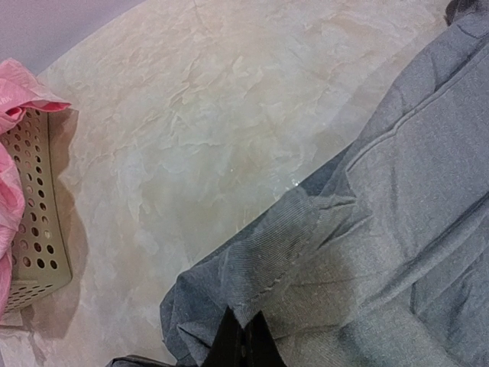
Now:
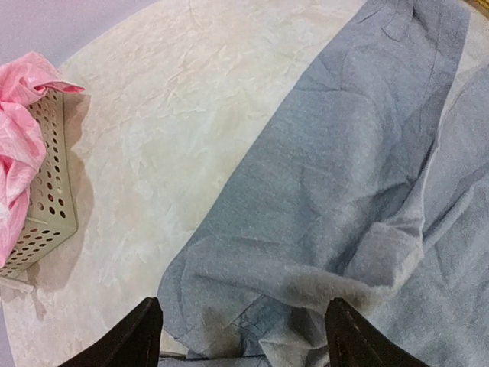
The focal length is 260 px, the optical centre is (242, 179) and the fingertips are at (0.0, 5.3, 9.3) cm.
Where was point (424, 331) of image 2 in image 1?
out of view
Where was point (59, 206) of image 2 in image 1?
[49, 255]
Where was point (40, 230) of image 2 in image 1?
[29, 287]
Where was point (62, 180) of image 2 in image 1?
[49, 219]
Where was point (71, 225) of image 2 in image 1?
[64, 275]
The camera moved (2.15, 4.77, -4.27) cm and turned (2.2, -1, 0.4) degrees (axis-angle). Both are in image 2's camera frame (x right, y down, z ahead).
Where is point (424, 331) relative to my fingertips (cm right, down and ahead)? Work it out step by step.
In image 1: out of view, so can't triangulate
Depth by eye: about 12.0 cm
Right of the camera: about 11.8 cm
Down from the camera: about 9.8 cm
Offset = (right, down, depth) - fingertips = (11.8, 9.8, 12.0) - (0.0, 5.3, 9.3) = (11.8, 4.5, 2.7) cm
Between the fingers? no
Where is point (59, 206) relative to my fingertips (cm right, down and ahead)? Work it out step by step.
In image 1: (49, 255)
Lens distortion: too large to triangulate
Depth by eye: about 22.3 cm
Right of the camera: about -18.9 cm
Down from the camera: about 2.8 cm
Offset = (right, down, depth) - fingertips = (-18.9, 2.8, 22.3) - (0.0, 5.3, 9.3) = (-18.9, -2.5, 13.0) cm
Between the fingers? no
